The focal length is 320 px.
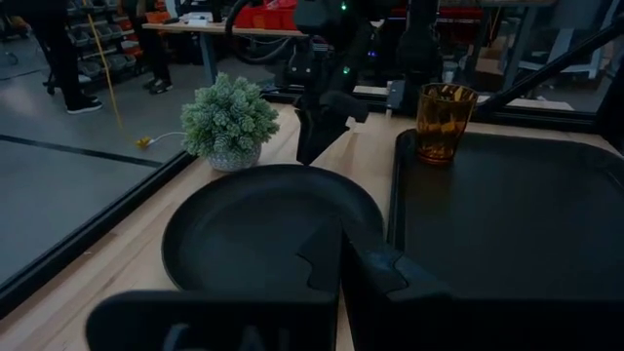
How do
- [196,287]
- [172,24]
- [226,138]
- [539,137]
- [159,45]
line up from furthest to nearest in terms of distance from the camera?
[159,45], [172,24], [539,137], [226,138], [196,287]

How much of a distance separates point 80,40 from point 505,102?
4.271 m

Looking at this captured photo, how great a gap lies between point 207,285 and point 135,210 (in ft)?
0.610

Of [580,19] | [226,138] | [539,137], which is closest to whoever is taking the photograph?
[226,138]

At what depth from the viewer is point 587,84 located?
7.347ft

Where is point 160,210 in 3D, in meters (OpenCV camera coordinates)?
(-0.210, 0.043, 0.430)

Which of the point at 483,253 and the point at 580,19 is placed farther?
the point at 580,19

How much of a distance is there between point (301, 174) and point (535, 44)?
246.0 cm

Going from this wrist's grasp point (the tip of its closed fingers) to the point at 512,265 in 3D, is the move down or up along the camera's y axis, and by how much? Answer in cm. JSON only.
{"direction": "down", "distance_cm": 7.6}

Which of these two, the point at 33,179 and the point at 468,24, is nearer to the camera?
the point at 33,179

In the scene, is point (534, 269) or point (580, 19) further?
point (580, 19)

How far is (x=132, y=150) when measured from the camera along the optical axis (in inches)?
95.08

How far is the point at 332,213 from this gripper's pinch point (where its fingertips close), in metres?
0.311

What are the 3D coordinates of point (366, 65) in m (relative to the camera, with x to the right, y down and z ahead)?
(0.071, -0.154, 0.431)

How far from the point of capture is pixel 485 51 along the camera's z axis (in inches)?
111.11

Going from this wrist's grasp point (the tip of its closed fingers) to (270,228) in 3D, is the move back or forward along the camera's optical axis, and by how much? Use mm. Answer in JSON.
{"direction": "forward", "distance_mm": 284}

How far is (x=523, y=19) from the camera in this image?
179.0 centimetres

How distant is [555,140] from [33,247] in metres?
2.149

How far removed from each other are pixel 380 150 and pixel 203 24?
2429 millimetres

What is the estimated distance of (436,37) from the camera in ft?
2.015

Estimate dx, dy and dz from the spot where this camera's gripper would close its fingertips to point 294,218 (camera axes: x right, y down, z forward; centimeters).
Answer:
(-3.5, 3.3, 30.1)

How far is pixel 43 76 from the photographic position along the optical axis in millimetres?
4133

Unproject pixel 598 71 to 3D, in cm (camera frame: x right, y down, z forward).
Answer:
(196.9, -74.0, 216.7)

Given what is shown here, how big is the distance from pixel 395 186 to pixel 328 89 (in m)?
0.168

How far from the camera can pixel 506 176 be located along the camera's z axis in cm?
48.2

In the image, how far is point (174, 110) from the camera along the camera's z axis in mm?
3099

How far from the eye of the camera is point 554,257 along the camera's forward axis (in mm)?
347
